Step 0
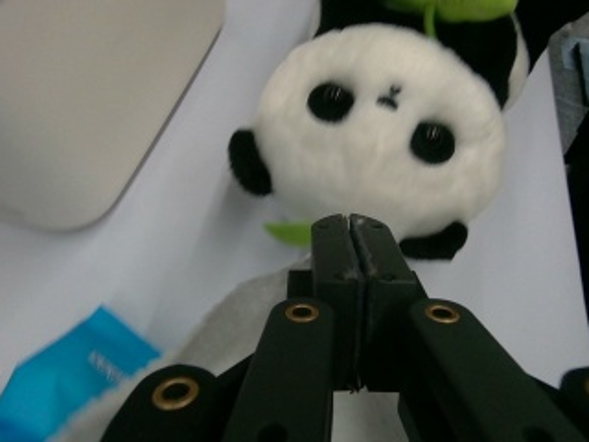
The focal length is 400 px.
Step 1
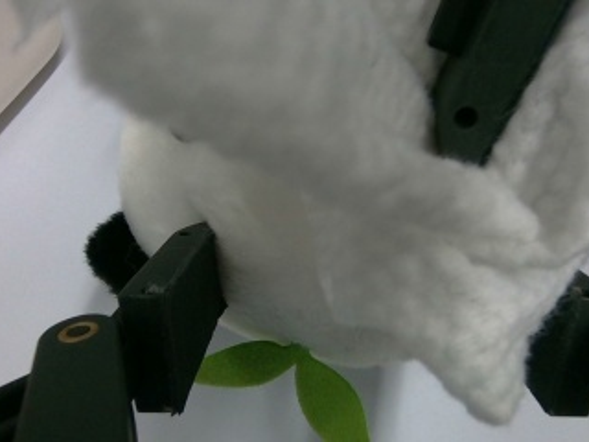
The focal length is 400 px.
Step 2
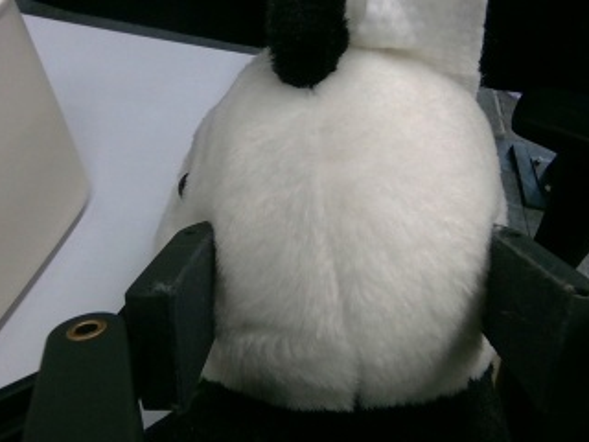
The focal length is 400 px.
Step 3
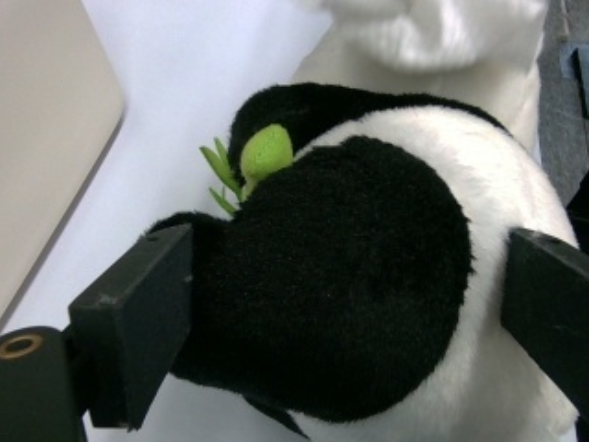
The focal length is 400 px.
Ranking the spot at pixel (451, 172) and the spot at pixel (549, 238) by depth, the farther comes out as the spot at pixel (451, 172).
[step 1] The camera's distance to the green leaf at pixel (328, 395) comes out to 10.5 cm.
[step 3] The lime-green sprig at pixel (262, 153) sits 12.2 cm from the camera.
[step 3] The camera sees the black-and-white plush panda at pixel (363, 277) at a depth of 10.0 cm.
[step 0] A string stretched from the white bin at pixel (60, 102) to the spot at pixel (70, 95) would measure 0.8 cm.
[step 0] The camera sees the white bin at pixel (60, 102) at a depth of 19.2 cm.
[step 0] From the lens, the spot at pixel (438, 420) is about 6.4 cm away.
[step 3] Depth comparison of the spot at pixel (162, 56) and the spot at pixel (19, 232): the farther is the spot at pixel (162, 56).
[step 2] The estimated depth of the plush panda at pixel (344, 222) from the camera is 8.2 cm.
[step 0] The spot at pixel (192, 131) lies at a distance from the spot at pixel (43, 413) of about 20.6 cm.
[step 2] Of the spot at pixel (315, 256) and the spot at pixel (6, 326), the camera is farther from the spot at pixel (6, 326).
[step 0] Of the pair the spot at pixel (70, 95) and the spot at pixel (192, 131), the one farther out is the spot at pixel (192, 131).
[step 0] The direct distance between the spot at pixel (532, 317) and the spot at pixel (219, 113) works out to 26.2 cm.
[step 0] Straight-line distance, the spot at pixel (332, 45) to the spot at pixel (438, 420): 18.2 cm.
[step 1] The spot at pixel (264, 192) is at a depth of 8.1 cm.
